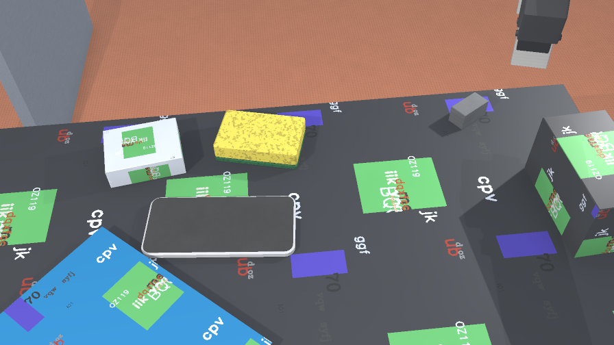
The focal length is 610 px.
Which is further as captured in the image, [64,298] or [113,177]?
[113,177]

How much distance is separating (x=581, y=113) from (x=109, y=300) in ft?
1.715

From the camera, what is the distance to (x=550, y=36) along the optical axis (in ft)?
1.394

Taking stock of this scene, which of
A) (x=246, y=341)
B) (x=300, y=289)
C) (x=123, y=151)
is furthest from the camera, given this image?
(x=123, y=151)

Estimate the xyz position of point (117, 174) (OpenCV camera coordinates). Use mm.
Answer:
(-213, 2, 689)

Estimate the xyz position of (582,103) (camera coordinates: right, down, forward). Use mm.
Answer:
(868, -217, 1934)

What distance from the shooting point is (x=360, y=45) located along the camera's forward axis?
2.157 m

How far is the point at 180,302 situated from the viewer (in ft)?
1.930

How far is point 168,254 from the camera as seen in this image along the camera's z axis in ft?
2.073

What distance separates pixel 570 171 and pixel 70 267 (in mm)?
510

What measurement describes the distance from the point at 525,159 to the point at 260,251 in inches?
13.08

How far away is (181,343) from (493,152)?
419 mm

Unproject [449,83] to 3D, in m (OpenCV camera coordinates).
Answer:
(0.469, -0.294, 2.013)

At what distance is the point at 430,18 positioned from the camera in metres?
2.257

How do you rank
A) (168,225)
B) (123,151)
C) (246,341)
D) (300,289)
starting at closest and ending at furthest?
(246,341)
(300,289)
(168,225)
(123,151)

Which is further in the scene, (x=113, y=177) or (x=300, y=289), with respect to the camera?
(x=113, y=177)

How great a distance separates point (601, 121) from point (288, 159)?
339mm

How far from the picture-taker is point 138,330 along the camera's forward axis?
569 millimetres

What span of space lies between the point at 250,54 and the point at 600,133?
1.623m

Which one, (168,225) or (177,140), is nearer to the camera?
(168,225)

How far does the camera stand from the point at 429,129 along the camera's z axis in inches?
29.85

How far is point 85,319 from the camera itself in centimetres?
57.8

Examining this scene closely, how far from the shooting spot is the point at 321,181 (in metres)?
0.704
